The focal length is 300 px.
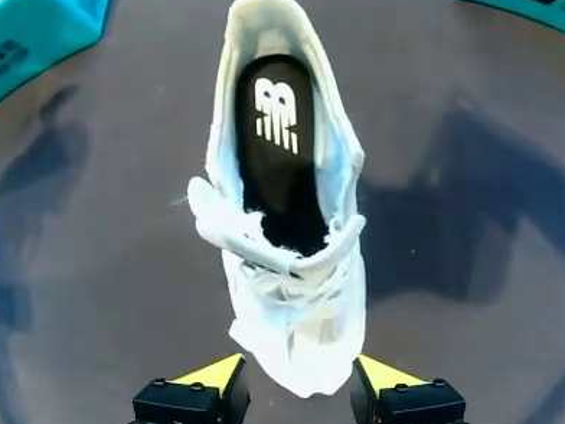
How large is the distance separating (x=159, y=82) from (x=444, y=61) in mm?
283

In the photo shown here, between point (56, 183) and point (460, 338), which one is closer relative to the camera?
point (460, 338)

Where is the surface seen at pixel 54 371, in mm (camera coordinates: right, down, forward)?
(-310, 196, 275)

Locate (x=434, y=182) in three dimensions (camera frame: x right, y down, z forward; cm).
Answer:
(13.7, -3.0, 25.0)

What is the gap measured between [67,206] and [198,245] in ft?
0.541

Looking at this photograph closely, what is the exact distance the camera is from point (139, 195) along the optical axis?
10.44 inches

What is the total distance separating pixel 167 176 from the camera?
26.3cm

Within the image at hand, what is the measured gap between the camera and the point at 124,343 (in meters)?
0.267

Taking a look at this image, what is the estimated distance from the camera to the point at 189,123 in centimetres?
26.2

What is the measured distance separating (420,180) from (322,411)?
24.4 cm

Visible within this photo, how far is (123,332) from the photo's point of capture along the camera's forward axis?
0.877ft

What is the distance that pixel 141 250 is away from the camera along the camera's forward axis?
0.265 m

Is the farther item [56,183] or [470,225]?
[56,183]

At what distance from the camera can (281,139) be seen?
20.9 centimetres

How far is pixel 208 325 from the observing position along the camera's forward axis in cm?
26.2

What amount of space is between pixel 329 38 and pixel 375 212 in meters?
0.173

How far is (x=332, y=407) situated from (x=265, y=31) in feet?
1.061

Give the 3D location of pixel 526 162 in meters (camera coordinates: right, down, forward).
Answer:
(0.257, -0.062, 0.244)

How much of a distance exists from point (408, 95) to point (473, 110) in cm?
7.2

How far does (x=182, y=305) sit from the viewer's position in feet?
0.863

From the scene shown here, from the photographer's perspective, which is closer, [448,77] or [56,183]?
[448,77]
